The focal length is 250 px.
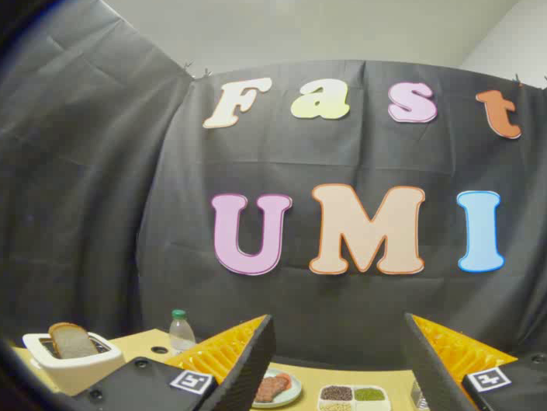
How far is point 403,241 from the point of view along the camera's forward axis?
2.147 feet

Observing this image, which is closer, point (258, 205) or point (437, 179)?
point (437, 179)

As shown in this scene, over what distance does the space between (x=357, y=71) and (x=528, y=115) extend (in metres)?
0.72

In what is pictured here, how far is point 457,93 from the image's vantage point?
0.67 meters

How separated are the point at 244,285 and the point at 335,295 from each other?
11.85 inches

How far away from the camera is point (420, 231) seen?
25.39 inches

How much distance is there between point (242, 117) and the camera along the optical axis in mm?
963

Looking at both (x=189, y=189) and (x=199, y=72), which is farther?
(x=199, y=72)

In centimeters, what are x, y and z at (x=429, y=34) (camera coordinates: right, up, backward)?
(95.6, 145.3, -115.5)

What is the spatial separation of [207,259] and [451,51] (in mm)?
2161

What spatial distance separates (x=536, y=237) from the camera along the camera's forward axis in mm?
466

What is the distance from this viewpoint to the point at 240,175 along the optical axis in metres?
0.89

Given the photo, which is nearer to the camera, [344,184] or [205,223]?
[344,184]

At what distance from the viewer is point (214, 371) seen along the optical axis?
0.261 ft

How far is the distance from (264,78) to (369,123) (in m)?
0.54

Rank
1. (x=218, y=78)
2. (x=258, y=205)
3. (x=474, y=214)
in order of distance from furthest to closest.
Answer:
(x=218, y=78)
(x=258, y=205)
(x=474, y=214)

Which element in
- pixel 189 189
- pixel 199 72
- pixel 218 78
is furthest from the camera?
pixel 199 72

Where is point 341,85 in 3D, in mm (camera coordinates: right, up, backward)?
(224, 527, -848)

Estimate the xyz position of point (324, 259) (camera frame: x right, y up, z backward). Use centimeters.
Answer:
(14.7, -18.5, -72.7)

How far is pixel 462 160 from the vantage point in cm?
63.1

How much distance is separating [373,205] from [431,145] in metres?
0.31

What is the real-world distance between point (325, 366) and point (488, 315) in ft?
1.81

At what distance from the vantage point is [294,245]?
30.42 inches
